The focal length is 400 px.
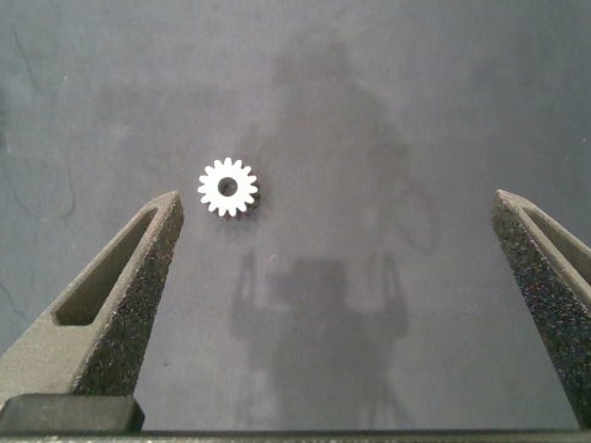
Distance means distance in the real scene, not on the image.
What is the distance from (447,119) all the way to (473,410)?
22.5 centimetres

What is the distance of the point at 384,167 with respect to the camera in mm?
313

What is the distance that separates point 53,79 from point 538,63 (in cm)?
39.1

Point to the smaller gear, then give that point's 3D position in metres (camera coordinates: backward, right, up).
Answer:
[228, 186], at (-0.301, -0.050, 0.026)

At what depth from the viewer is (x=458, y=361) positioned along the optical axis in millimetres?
301

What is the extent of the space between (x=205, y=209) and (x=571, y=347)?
26.2 centimetres

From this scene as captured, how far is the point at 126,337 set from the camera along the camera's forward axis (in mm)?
86

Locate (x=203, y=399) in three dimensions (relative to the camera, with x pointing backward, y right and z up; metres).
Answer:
(-0.299, -0.069, -0.133)

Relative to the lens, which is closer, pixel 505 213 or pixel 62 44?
pixel 505 213

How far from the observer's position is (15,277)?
1.003ft

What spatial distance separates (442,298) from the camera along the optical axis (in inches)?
12.00

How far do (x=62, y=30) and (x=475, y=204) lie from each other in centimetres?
35.9

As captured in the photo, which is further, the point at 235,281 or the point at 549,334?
the point at 235,281

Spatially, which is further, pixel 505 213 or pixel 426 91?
pixel 426 91

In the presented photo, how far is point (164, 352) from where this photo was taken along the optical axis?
30.1 centimetres

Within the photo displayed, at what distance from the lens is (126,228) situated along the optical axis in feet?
0.341

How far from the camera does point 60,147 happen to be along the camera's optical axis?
0.314 meters

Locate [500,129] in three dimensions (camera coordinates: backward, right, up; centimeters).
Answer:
(-31.6, 16.3, 7.3)
